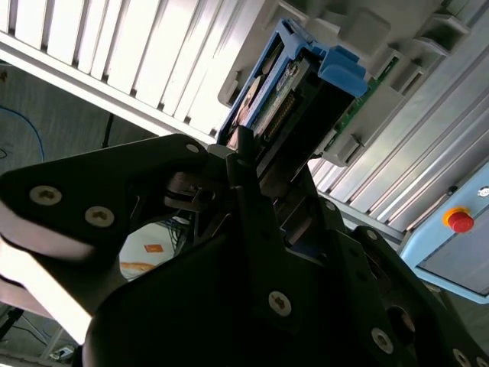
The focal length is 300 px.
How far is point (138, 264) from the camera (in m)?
1.561
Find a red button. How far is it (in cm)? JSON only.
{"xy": [461, 222], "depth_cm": 41.5}
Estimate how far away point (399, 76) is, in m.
0.361
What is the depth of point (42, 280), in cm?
6.7
